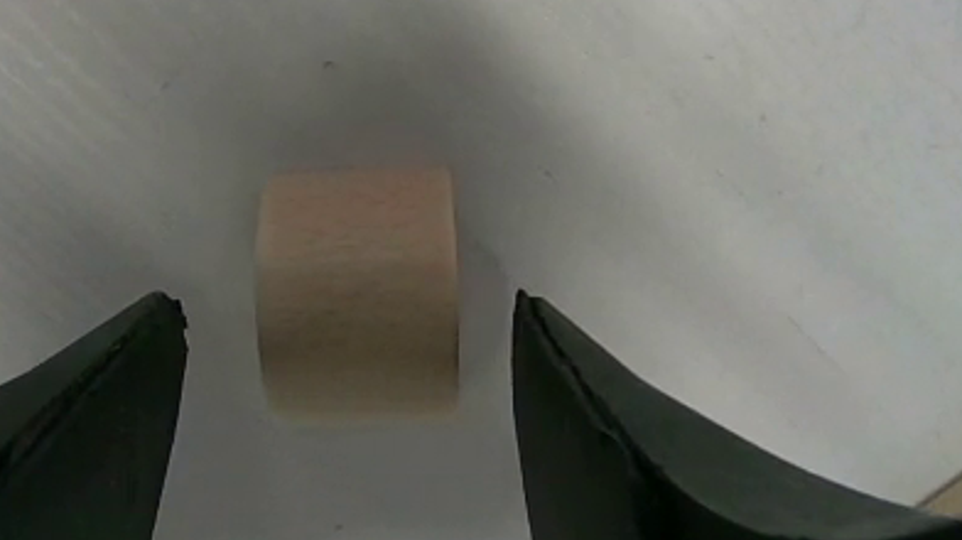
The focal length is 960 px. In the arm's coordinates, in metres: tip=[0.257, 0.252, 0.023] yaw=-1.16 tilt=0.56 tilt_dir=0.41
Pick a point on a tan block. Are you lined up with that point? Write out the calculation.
Tan block: at (357, 285)
Spot straight below the gripper: (345, 320)
Error right in the image ~ 0.003 m
Error up in the image ~ 0.011 m
Image right, in the arm's axes = (cos(yaw), sin(yaw)) = (cos(-1.16), sin(-1.16)) = (0.399, -0.917)
Image up, in the arm's axes = (-sin(yaw), cos(yaw)) = (0.917, 0.399)
Move = error right * image right + error up * image up = 0.003 * (0.399, -0.917) + 0.011 * (0.917, 0.399) = (0.011, 0.002) m
Goal = tip + move = (0.257, 0.252) + (0.011, 0.002) = (0.268, 0.254) m
Length of the move = sqrt(0.011**2 + 0.002**2) = 0.011 m
Lined up (within 0.02 m)? 0.011 < 0.02, so yes
